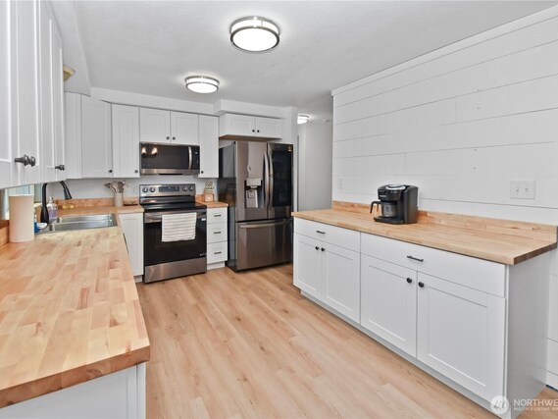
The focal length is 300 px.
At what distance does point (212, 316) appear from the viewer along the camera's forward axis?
2650 mm

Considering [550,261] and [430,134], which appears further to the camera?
[430,134]

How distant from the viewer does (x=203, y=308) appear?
280cm

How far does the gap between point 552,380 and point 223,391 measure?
1948mm

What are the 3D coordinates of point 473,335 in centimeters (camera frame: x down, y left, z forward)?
(67, -103, 162)

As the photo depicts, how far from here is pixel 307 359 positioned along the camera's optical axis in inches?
81.0

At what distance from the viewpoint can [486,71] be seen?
6.95 ft

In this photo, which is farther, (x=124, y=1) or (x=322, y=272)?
(x=322, y=272)

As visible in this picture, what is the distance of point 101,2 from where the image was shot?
1.70m

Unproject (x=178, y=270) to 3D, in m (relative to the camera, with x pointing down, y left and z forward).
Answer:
(0.74, 1.23, 3.58)

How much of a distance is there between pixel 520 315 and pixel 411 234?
0.68 metres

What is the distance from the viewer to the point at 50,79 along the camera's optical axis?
4.67ft

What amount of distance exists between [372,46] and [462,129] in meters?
0.93

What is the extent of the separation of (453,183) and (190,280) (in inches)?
114

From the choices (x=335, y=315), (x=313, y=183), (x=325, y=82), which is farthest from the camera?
(x=313, y=183)

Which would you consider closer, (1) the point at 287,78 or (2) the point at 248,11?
(2) the point at 248,11

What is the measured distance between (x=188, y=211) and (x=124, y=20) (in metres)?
2.09

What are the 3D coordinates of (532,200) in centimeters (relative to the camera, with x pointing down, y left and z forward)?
(-5, -157, 190)

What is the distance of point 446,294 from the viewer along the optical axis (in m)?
1.74

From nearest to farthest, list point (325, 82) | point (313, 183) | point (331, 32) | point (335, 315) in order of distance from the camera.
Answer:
1. point (331, 32)
2. point (335, 315)
3. point (325, 82)
4. point (313, 183)

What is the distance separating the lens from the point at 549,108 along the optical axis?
6.01 feet

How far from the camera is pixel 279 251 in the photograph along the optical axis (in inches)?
162

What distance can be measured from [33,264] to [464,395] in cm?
231
